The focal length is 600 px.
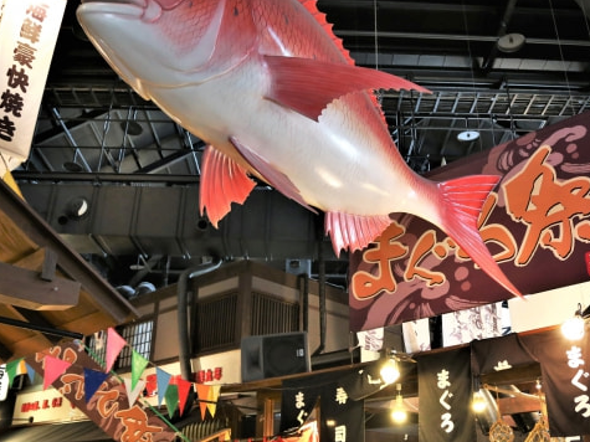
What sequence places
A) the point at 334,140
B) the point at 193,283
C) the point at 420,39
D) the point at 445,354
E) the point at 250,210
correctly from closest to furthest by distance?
the point at 334,140
the point at 445,354
the point at 420,39
the point at 250,210
the point at 193,283

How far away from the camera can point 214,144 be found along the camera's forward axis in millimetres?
2178

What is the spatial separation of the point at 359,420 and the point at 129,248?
20.3ft

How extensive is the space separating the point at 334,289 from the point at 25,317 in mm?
13820

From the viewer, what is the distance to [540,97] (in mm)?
9994

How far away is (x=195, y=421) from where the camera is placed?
15.5 metres

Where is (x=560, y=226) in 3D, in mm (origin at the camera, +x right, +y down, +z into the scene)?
(2228, 46, 4909)

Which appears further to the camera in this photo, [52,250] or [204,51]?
[52,250]

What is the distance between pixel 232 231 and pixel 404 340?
444cm

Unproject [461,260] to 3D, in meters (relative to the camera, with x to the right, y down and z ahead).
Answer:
(1.55, 0.36, 5.51)

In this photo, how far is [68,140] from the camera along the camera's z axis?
510 inches

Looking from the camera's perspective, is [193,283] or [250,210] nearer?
[250,210]

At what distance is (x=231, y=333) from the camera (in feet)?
51.2

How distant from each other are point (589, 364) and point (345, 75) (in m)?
5.45

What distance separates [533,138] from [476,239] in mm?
2645

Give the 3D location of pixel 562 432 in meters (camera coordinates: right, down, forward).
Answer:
(2.71, 2.14, 6.07)

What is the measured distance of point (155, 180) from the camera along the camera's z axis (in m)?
11.9

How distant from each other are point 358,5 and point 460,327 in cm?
672

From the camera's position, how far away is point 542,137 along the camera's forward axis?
5338 millimetres

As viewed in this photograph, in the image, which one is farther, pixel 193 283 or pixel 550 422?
pixel 193 283

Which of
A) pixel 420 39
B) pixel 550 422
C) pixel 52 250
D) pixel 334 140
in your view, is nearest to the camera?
pixel 334 140

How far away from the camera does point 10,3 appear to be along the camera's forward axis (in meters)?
6.51

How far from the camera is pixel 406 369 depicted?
8.15 metres
